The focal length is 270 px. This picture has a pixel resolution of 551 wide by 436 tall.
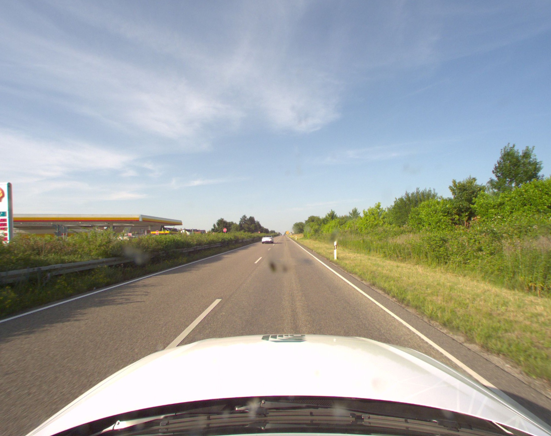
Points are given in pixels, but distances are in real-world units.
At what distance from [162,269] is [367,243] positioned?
54.8ft

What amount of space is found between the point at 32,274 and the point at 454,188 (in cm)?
3208

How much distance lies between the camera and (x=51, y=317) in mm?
5098

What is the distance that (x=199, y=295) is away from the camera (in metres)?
6.85

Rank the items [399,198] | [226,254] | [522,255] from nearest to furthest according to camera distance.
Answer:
[522,255] → [226,254] → [399,198]

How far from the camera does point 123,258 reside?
10342mm

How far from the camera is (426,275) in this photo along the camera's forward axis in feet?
30.8

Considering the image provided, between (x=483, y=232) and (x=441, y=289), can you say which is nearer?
(x=441, y=289)

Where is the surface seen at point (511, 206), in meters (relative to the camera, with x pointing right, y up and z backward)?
(18.04, 0.79, -20.10)

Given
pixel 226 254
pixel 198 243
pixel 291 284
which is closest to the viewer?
pixel 291 284

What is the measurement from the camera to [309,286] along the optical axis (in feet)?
25.3

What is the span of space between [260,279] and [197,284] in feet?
6.98

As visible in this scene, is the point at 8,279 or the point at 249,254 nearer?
the point at 8,279

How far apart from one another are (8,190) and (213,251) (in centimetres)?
1907

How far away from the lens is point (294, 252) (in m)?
22.6

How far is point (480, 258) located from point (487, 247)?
115 centimetres

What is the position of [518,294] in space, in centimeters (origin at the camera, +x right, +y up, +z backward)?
(652, -201, -691)

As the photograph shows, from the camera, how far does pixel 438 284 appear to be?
7.21 m

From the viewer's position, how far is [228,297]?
6.51 metres

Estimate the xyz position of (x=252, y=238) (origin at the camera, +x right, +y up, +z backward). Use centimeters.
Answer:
(-456, -403, -5266)

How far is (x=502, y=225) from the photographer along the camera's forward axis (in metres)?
12.8

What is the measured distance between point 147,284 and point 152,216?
149ft

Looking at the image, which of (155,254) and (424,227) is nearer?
(155,254)
